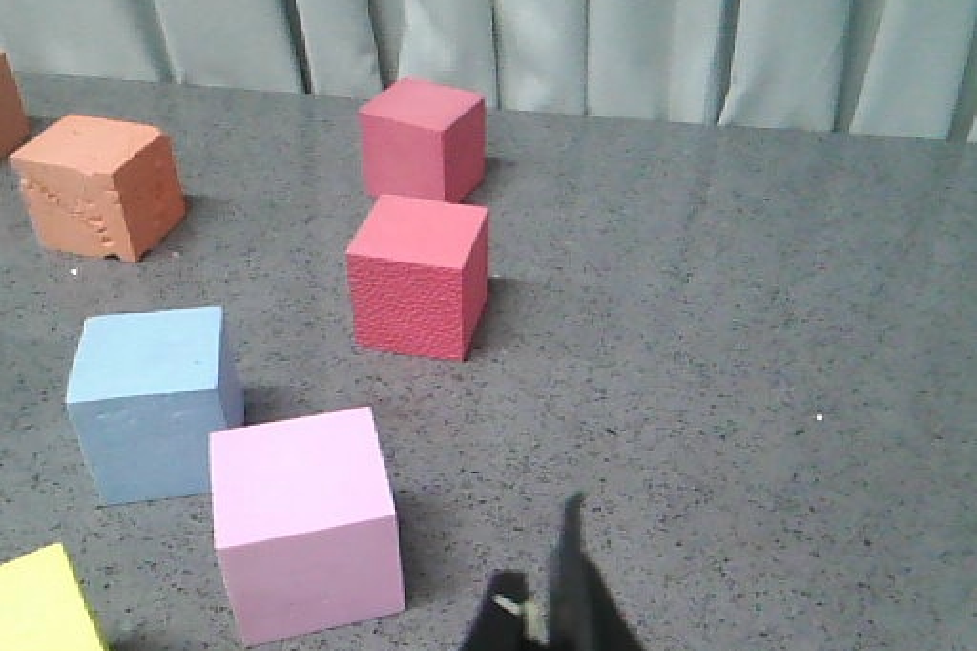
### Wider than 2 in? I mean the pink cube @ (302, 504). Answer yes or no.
yes

